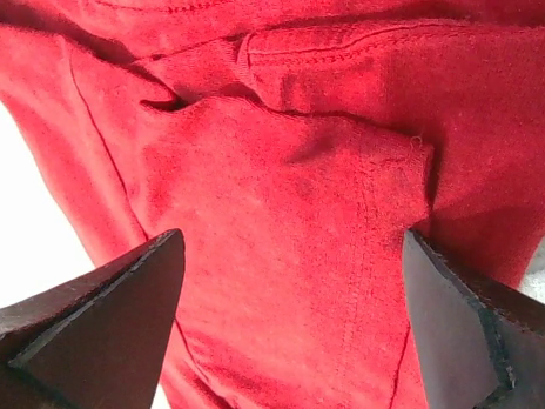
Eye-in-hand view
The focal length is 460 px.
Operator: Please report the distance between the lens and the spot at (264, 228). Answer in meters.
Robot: Approximately 0.176 m.
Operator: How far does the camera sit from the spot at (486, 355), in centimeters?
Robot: Around 7.6 cm.
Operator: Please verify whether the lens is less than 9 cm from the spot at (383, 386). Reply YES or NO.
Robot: NO
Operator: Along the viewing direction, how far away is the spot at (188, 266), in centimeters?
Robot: Close to 21.7 cm.
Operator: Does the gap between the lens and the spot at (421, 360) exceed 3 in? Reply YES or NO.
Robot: YES
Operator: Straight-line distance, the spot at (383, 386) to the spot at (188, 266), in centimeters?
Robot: About 10.0 cm.
